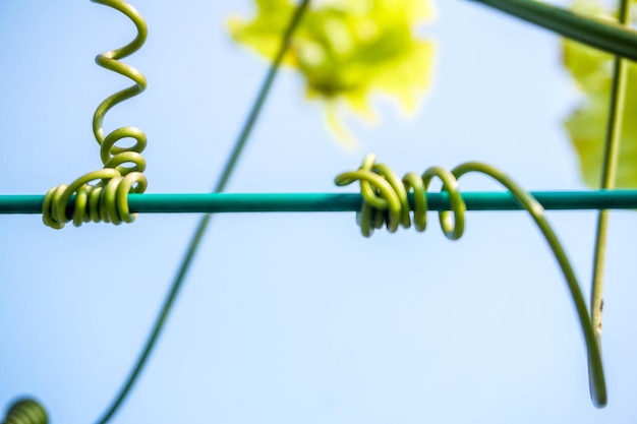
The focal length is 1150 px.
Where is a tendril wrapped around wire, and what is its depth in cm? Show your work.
Pixel: (398, 213)
Edge pixels: (363, 160), (599, 349)
Apparent size = √((599 − 363)² + (349 − 160)²) = 302 px
True size ≈ 4.6 cm
Distance from the camera = focal length × true size ÷ apparent size = 1150 × 4.6 ÷ 302 = 17.5 cm
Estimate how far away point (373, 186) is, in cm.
17.7
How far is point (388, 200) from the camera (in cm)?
17.4
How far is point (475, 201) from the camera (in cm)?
17.4
